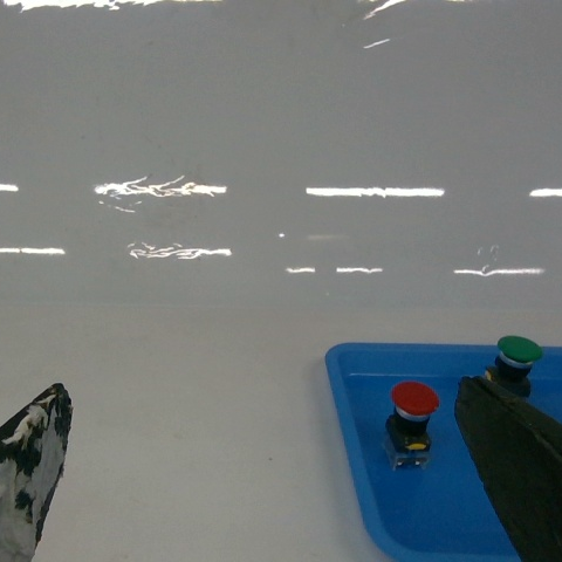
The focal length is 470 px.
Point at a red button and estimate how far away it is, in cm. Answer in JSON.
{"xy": [412, 397], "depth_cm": 39.6}
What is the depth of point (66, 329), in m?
0.642
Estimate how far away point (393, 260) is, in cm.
68.0
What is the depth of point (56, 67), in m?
0.660
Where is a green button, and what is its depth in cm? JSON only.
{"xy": [516, 348], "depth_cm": 45.6}
